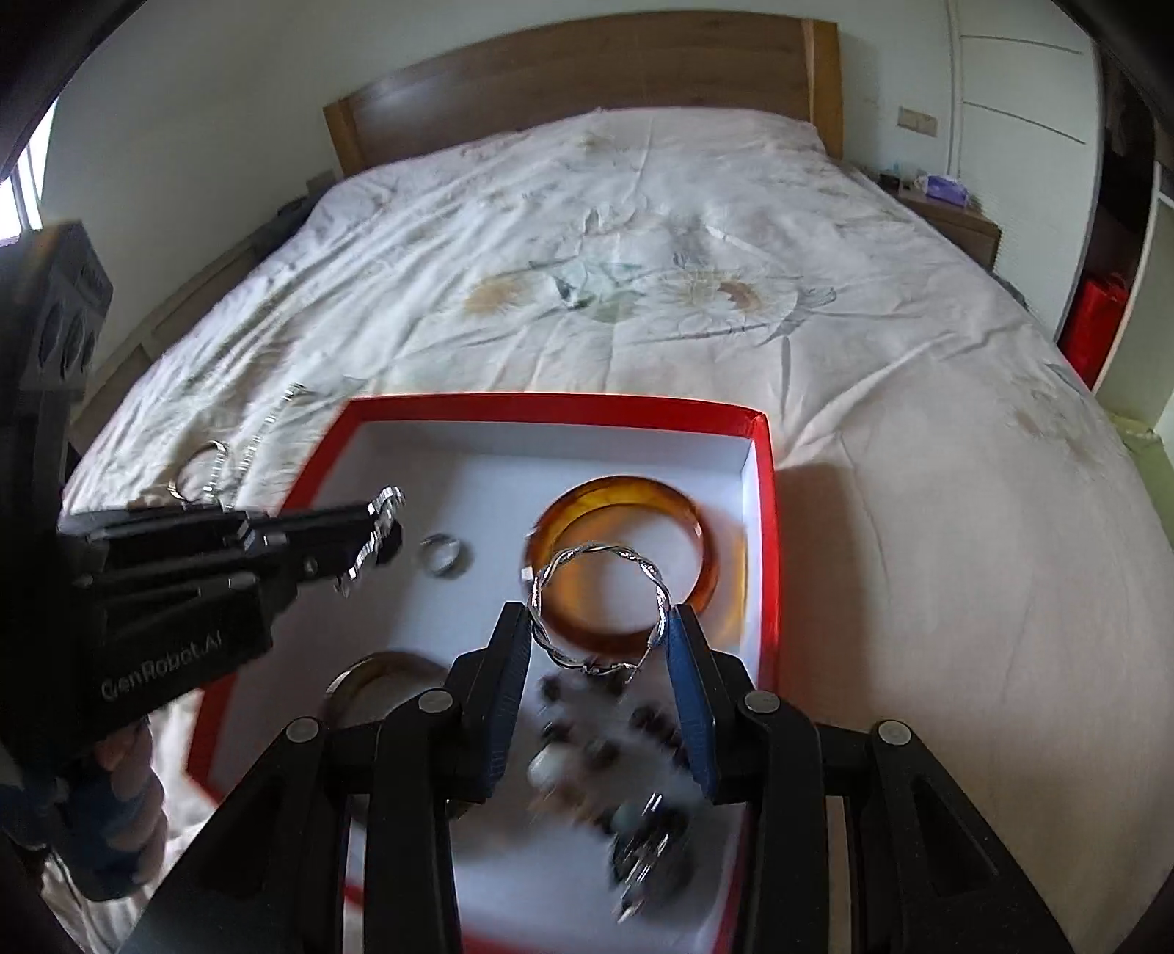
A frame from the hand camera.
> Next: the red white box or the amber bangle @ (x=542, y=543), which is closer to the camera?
the amber bangle
